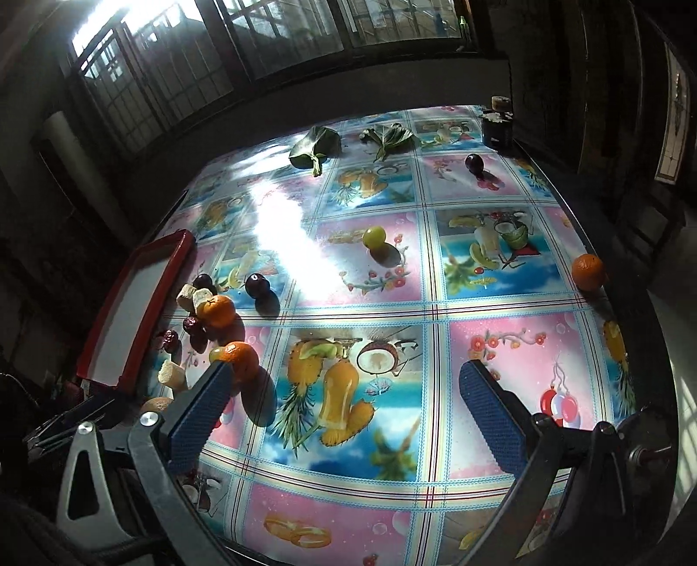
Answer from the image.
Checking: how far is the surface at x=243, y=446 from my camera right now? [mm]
roughly 182 mm
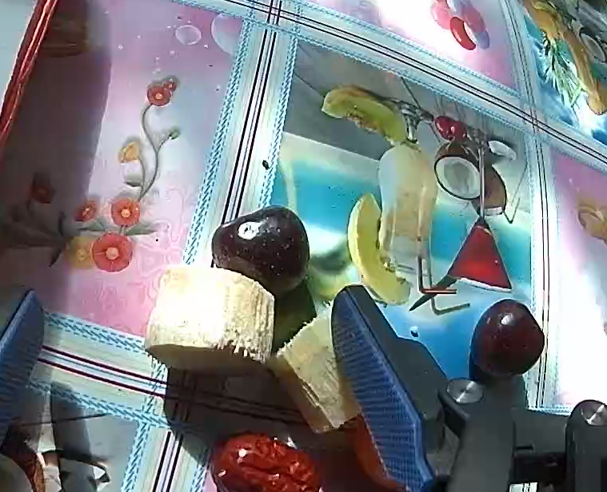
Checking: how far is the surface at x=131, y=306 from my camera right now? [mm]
roughly 134 mm
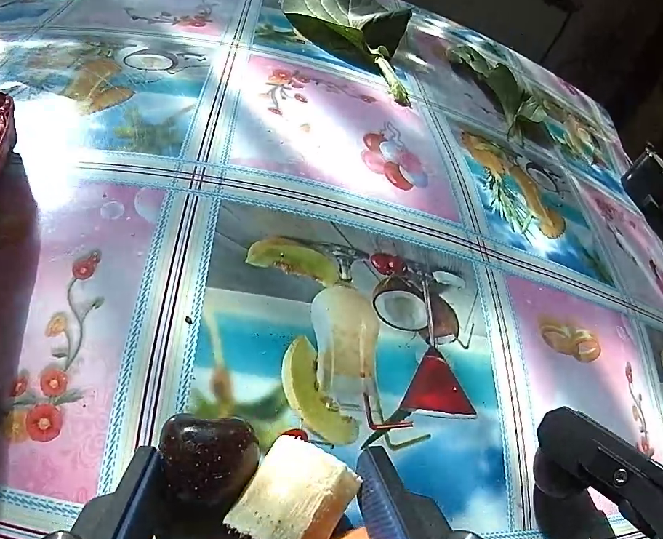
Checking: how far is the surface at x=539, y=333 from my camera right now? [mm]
roughly 205 mm
